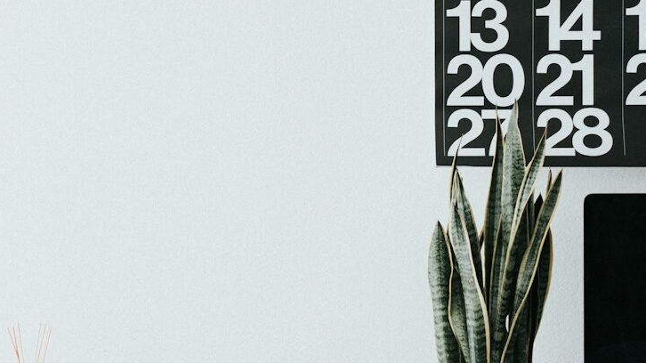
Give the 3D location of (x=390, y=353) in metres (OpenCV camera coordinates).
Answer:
(0.14, 0.35, 2.36)

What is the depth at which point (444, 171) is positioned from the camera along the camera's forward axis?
92.3 inches

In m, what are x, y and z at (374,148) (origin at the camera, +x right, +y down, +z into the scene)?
(0.10, -0.07, 2.34)

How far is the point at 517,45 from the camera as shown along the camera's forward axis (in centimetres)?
229

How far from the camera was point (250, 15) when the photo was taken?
2339 mm

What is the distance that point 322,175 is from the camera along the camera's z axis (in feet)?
7.70

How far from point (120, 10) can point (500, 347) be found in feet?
3.26

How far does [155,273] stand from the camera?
7.69ft

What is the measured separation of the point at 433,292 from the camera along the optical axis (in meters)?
2.04

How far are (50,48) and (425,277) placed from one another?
87 cm

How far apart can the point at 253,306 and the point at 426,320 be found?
35cm

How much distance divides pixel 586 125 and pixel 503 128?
0.67 ft

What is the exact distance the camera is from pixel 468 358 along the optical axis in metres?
2.01

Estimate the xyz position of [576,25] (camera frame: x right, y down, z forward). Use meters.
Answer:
(0.48, -0.29, 2.29)

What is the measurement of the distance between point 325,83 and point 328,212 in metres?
0.25

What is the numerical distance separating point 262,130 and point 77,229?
16.5 inches

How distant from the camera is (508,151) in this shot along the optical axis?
81.0 inches

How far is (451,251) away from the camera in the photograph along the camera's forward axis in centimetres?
204
